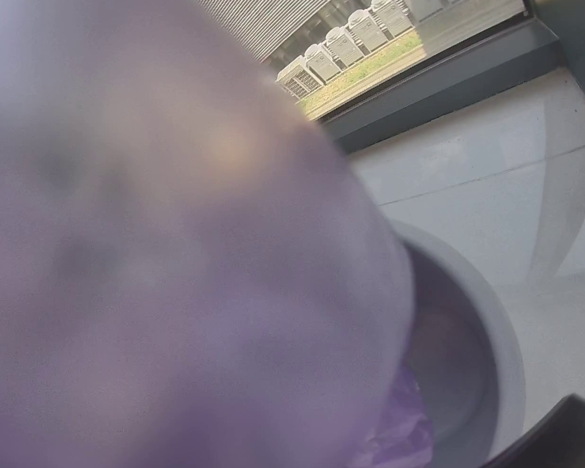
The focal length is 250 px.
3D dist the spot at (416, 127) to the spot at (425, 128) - 18 millimeters
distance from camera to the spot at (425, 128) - 390 millimeters
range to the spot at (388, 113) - 397 millimeters
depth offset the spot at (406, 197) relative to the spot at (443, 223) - 52 millimeters
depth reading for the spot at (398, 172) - 407 millimeters
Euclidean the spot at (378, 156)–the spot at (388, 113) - 81 millimeters
